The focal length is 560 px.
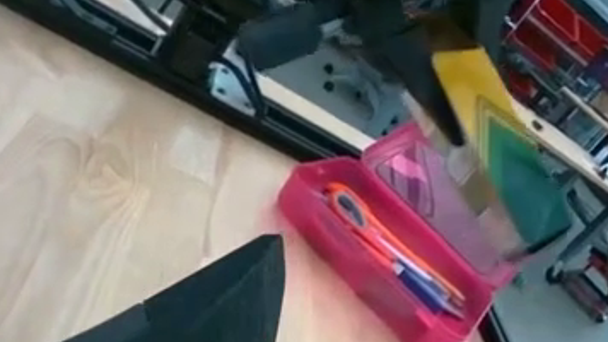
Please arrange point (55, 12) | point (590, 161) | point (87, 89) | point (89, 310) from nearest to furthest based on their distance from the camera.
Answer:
point (89, 310)
point (87, 89)
point (55, 12)
point (590, 161)

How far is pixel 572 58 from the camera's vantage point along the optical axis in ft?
13.49

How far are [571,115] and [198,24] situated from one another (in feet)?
12.29

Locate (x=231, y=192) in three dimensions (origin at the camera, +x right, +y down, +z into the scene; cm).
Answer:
(-6.0, 1.8, 49.4)

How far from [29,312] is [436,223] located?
0.44m

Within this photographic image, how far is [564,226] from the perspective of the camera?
238 mm

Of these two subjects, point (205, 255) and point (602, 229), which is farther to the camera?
point (602, 229)

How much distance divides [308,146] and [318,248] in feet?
0.50

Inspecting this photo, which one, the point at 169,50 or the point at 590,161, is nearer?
the point at 169,50

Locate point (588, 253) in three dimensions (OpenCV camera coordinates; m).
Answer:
(1.815, 0.534, 3.309)

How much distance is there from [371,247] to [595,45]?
14.470 feet

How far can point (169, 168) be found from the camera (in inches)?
18.49

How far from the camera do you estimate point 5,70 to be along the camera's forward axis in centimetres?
45.1

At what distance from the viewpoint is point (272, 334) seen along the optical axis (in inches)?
3.99

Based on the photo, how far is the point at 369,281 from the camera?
473 mm

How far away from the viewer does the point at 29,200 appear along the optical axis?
0.36 m

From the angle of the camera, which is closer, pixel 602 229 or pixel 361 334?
pixel 361 334

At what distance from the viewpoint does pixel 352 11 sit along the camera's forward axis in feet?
0.81

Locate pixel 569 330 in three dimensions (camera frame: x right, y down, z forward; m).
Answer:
(1.458, 0.883, 2.867)

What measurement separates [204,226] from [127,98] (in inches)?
6.08

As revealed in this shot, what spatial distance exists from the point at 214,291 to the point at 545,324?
3.09 meters

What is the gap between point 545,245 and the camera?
23.9 centimetres

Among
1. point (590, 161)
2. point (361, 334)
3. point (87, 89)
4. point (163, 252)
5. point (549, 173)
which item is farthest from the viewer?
point (590, 161)
